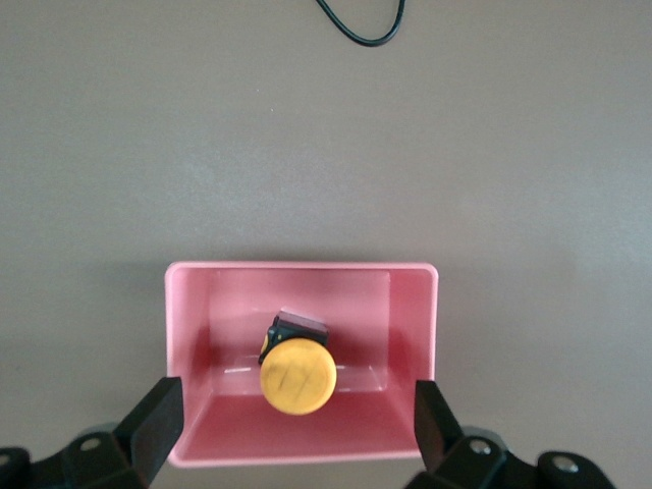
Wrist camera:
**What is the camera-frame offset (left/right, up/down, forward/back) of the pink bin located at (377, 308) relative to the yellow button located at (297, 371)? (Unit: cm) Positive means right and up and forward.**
[+5.0, +1.8, +8.6]

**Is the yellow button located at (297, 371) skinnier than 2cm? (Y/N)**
N

